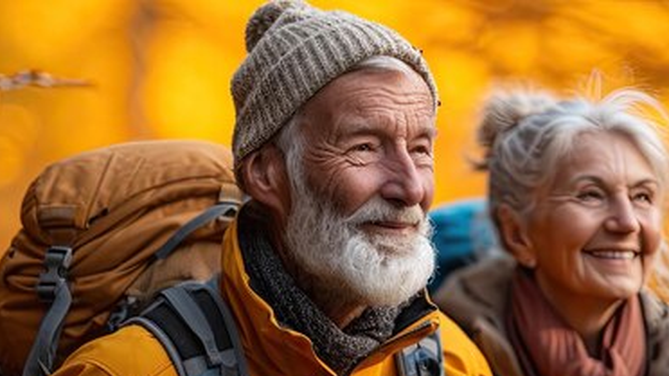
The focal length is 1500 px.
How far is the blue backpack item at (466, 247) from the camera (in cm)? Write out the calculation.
Endpoints: (437, 207), (437, 288)
Actual size ≈ 25.2 cm
Size in the image = 288 − 207 = 81 px
Depth = focal length × actual size ÷ size in the image = 1500 × 25.2 ÷ 81 = 466.7 cm
